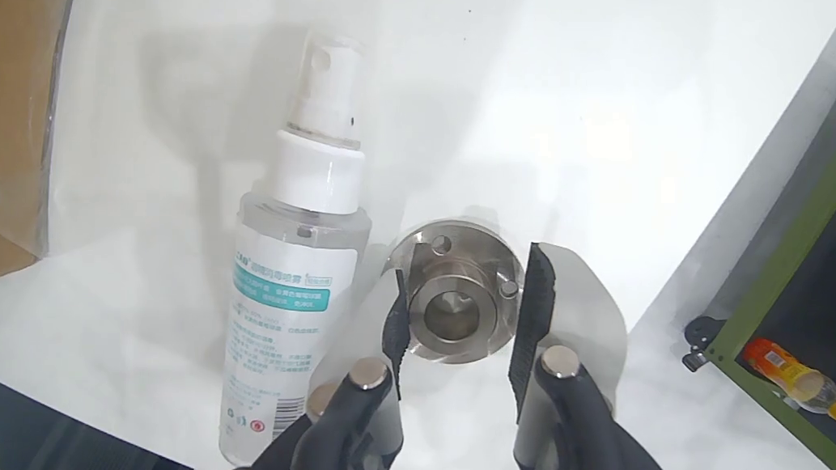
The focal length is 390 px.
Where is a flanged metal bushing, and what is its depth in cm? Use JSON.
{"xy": [463, 280], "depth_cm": 12.3}
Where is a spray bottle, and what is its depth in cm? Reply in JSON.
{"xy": [301, 235], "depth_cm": 11.3}
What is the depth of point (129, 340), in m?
0.159
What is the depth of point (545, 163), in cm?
13.3
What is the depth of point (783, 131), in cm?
67.6
